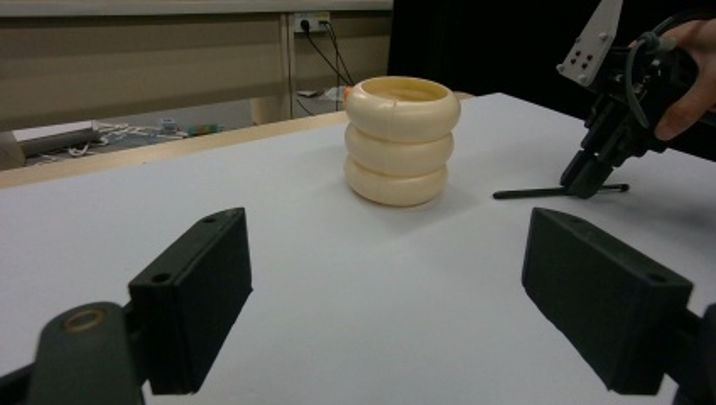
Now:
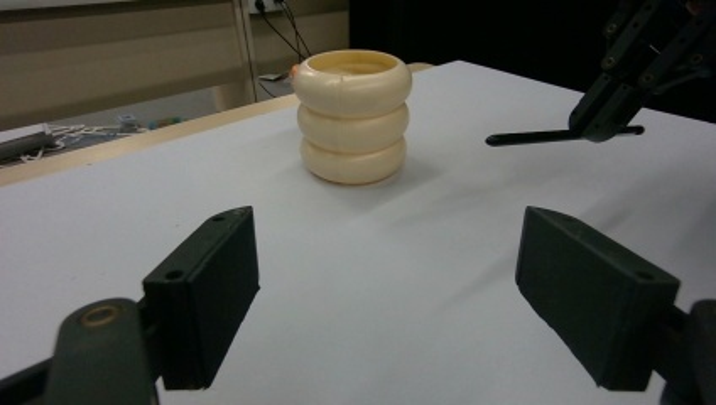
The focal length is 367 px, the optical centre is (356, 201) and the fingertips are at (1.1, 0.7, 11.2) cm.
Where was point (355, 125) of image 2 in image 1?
[402, 149]
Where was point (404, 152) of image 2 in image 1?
[445, 179]
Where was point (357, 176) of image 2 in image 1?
[398, 198]
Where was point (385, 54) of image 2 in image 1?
[435, 83]
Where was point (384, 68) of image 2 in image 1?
[433, 97]
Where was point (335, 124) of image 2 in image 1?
[382, 146]
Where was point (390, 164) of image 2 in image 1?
[431, 189]
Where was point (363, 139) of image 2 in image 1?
[408, 163]
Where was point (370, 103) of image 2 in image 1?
[418, 130]
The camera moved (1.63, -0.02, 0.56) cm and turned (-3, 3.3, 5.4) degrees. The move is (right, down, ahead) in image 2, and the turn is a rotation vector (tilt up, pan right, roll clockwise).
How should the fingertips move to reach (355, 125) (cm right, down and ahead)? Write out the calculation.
In image 1: (402, 149)
Lens distortion: small
Without the rotation = (402, 149) rotated by (3, -3.3, -5.4) degrees = (375, 126)
Disparity in x = 375 - 355 = 20 px
Pixels from centre = 375 - 356 = 19 px
Depth = (focal length * move right - pixels from centre * move ahead) / disparity = (367 * 1.63 - 19 * 0.56) / 20 = (598.21 - 10.64) / 20 = 587.57 / 20 = 29.4 cm
Right of the camera = (x - centre x) * depth / focal length = (355 - 356) * 29.4 / 367 = -0.1 cm
Down from the camera = (y - centre y) * depth / focal length = (125 - 201) * 29.4 / 367 = -6.1 cm
Offset = (right, down, depth) - fingertips = (-0.1, -6.1, 29.4) - (1.1, 0.7, 11.2) = (-1.2, -6.8, 18.2) cm
Between the fingers? no
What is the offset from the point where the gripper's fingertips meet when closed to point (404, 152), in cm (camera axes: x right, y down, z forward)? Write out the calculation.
In image 1: (445, 179)
Lens distortion: small
Without the rotation = (445, 179) rotated by (3, -3.3, -5.4) degrees = (420, 153)
Disparity in x = 420 - 404 = 16 px
Pixels from centre = 420 - 356 = 64 px
Depth = (focal length * move right - pixels from centre * move ahead) / disparity = (367 * 1.63 - 64 * 0.56) / 16 = (598.21 - 35.84) / 16 = 562.37 / 16 = 35.1 cm
Right of the camera = (x - centre x) * depth / focal length = (404 - 356) * 35.1 / 367 = 4.6 cm
Down from the camera = (y - centre y) * depth / focal length = (152 - 201) * 35.1 / 367 = -4.7 cm
Offset = (right, down, depth) - fingertips = (4.6, -4.7, 35.1) - (1.1, 0.7, 11.2) = (3.5, -5.4, 23.9) cm
Between the fingers? no
